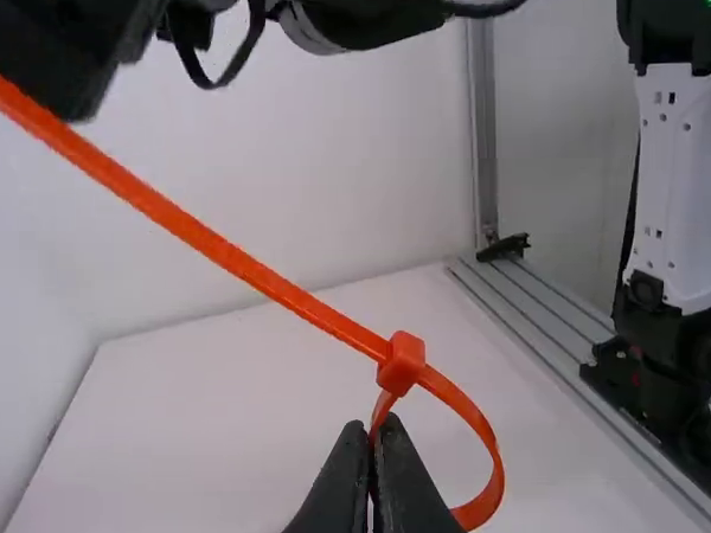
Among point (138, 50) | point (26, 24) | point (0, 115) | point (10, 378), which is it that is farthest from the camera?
point (0, 115)

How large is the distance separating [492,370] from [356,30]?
524 mm

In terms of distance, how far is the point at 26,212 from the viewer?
2.529 feet

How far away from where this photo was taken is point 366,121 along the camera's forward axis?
844mm

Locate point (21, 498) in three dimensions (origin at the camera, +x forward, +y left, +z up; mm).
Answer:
(569, 406, -283)

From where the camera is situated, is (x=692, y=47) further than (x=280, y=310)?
No

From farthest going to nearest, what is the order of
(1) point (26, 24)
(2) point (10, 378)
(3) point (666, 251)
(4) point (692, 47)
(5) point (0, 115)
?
(5) point (0, 115)
(2) point (10, 378)
(3) point (666, 251)
(4) point (692, 47)
(1) point (26, 24)

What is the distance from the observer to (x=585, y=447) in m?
0.489

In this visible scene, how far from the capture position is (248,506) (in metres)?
0.492

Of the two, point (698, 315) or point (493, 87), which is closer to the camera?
point (698, 315)

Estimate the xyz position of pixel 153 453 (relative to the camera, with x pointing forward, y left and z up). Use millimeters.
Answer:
(588, 256, -237)

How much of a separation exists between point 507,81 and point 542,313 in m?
0.442

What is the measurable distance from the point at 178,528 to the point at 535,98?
2.895 ft

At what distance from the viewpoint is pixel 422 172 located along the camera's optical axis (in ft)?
2.954

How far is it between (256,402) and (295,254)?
339mm

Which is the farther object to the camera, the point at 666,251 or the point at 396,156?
the point at 396,156

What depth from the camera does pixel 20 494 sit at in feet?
1.872

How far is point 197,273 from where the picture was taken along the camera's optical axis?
0.885 metres

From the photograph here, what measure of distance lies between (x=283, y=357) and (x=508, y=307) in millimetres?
368

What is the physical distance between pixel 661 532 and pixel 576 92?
0.769 m

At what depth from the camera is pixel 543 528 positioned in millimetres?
417

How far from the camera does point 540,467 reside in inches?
18.72

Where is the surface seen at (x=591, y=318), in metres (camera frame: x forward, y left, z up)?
(0.647, -0.338, -0.074)
